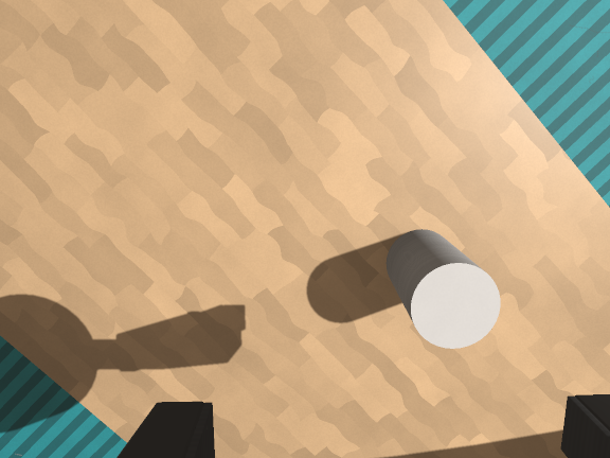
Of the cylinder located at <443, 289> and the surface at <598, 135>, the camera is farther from the surface at <598, 135>.
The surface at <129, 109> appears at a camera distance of 229 mm.
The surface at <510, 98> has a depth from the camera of 225 mm.
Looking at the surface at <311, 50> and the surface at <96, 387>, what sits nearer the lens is the surface at <311, 50>.
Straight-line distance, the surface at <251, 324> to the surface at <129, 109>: 116 mm.
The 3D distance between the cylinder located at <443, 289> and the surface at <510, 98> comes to 104 mm.
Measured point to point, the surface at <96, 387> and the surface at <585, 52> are 284 mm apart.
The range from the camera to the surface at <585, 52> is 221 mm.
